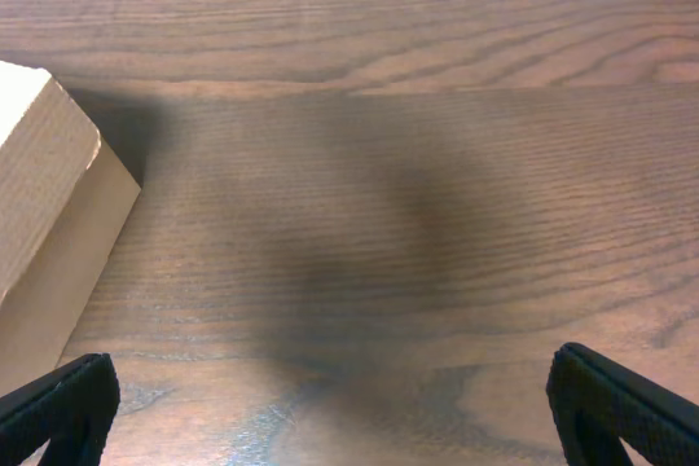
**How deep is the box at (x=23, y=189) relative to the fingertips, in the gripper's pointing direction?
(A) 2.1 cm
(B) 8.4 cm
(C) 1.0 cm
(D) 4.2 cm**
(B) 8.4 cm

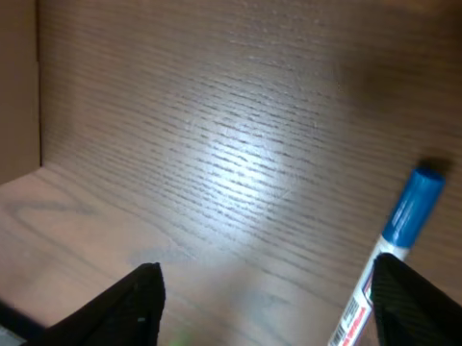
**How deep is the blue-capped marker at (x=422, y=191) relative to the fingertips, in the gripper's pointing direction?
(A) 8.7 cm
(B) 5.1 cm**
(B) 5.1 cm

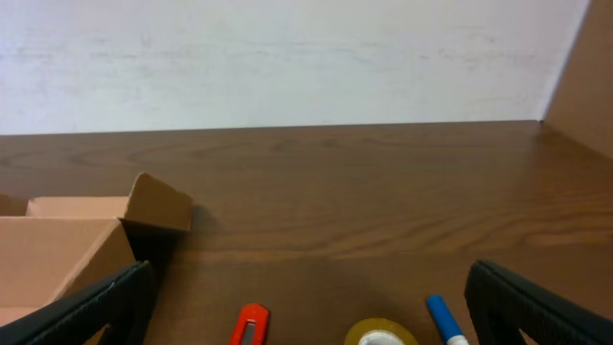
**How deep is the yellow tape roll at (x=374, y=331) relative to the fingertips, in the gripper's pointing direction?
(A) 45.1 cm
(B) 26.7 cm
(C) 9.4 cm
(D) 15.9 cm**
(C) 9.4 cm

